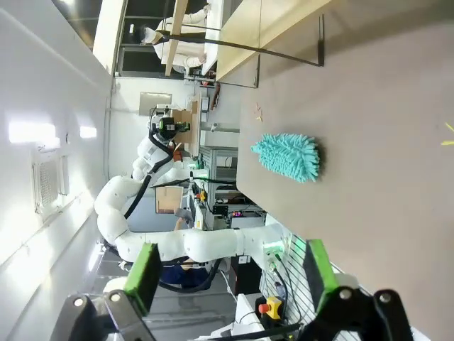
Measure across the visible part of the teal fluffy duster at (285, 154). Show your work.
Actual size: about 11.1 cm
Endpoints: (285, 133), (285, 175)
Size in pixels = 175 - 133 = 42 px
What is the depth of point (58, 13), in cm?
254.2
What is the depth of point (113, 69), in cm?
531.1
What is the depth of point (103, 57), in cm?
483.3
